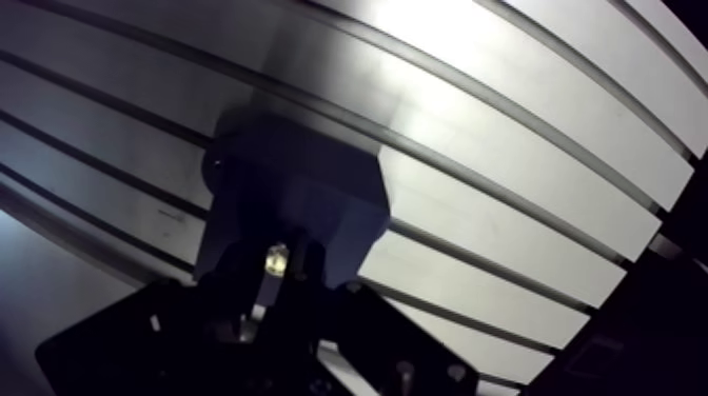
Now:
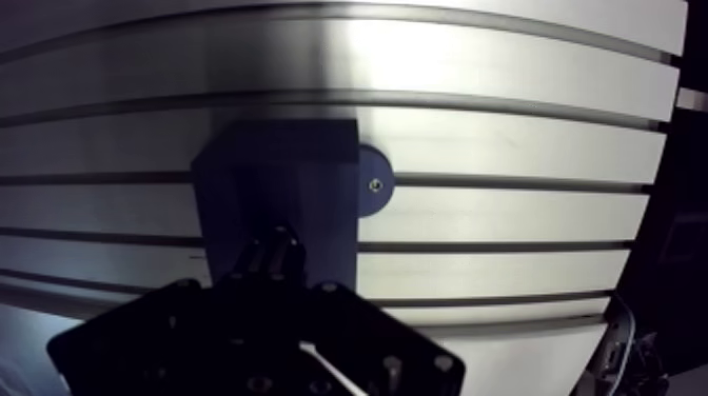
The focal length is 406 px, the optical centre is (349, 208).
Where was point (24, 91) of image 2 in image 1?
out of view
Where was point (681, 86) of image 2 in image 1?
[658, 234]
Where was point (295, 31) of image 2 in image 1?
[359, 52]
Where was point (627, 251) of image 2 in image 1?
[551, 357]
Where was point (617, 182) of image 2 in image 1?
[568, 296]
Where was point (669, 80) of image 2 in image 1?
[648, 227]
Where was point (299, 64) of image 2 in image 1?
[350, 84]
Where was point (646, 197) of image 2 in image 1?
[587, 317]
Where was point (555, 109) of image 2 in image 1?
[544, 215]
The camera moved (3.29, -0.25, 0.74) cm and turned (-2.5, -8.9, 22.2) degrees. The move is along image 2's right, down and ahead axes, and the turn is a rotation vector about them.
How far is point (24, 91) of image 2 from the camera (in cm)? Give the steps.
Match in image 1: out of view, so can't triangulate
Depth by eye ≈ 21.2 cm
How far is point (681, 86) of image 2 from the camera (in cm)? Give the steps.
Match in image 1: (658, 234)
Lens distortion: too large to triangulate
Depth by eye ≈ 22.2 cm
